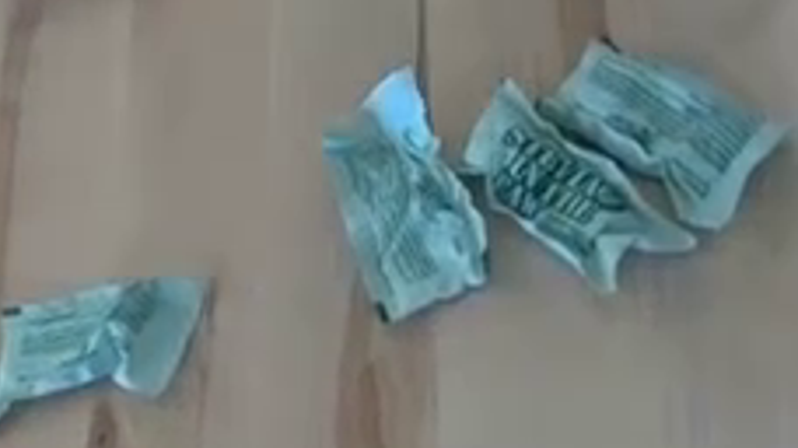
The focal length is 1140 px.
(1) The green-white paper packet at <400, 194> width? Tell me briefly.
Solution: The green-white paper packet at <400, 194> is approximately 1.1in in width.
(2) What is the distance between the camera and the green-white paper packet at <400, 194>? Tell me briefly.
Solution: From the lens, the green-white paper packet at <400, 194> is about 10.4in away.
